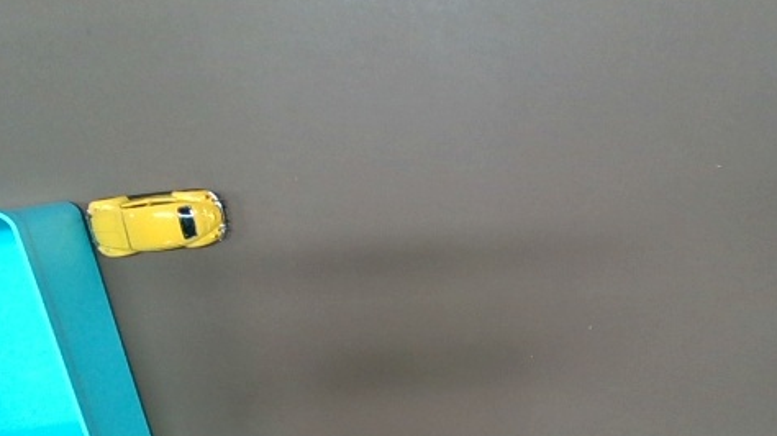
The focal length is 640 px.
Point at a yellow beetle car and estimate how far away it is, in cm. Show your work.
Position in the image: (172, 220)
Opposite edges: (91, 229), (224, 213)
Span in the image = √((224 - 91)² + (229 - 213)²) = 134 px
Actual span ≈ 10.9 cm
Distance from the camera = focal length · actual span / span in the image = 640 · 10.9 / 134 = 52.1 cm
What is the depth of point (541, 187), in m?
0.529
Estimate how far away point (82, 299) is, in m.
0.506
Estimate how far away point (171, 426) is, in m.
0.597
